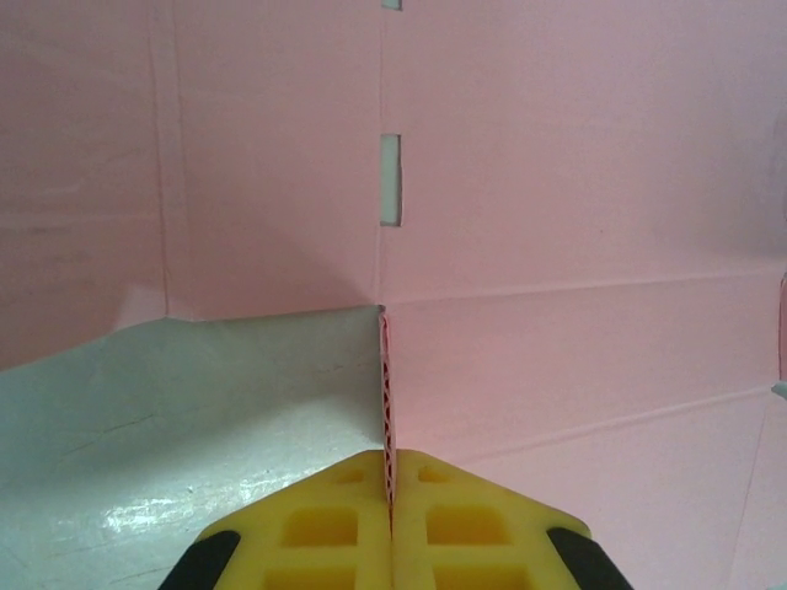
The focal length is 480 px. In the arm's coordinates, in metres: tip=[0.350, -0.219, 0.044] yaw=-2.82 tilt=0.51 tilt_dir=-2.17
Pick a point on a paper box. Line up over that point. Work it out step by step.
Paper box: at (553, 184)
Where the gripper would land: (347, 430)
Offset right in the image ≈ 0.056 m
Offset up in the image ≈ 0.057 m
Image right, in the arm's axes = (cos(yaw), sin(yaw)) = (cos(-2.82), sin(-2.82)) = (-0.949, -0.316)
Image up, in the arm's axes = (-sin(yaw), cos(yaw)) = (0.316, -0.949)
Move = offset right × image right + offset up × image up = 0.056 × (-0.949, -0.316) + 0.057 × (0.316, -0.949) = (-0.035, -0.072) m
Target = tip + move = (0.350, -0.219) + (-0.035, -0.072) = (0.315, -0.291) m
Length of the move = √((-0.035)² + (-0.072)²) = 0.080 m
Already lined up (within 0.02 m)? 0.080 ≥ 0.02, so no
